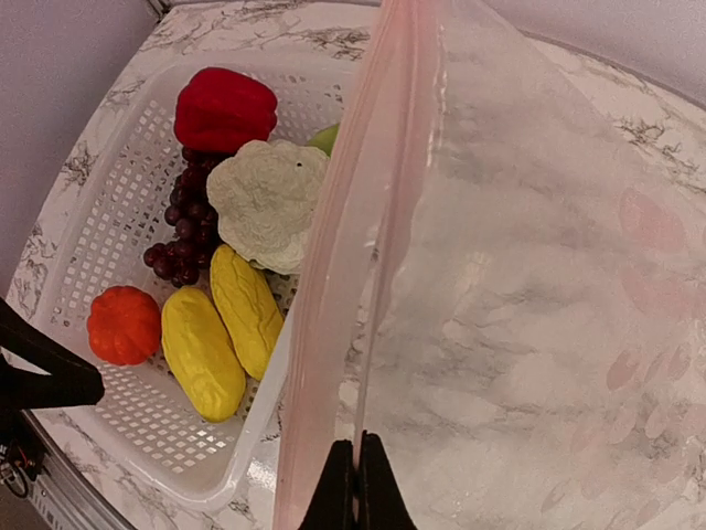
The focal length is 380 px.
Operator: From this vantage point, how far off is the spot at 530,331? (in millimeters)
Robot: 284 mm
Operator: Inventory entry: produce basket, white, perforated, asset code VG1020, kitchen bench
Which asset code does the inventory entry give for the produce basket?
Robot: The asset code for the produce basket is VG1020.
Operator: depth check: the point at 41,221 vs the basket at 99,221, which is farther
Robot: the point at 41,221
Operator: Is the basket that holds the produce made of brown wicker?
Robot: No, it's white with small holes.
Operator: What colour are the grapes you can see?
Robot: The grapes are dark purplish red.
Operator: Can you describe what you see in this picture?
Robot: A white perforated basket of fruit and vegetables sits on a marble-patterned surface, beside a sheer pinkish sheet pinched up in front of the gripper.
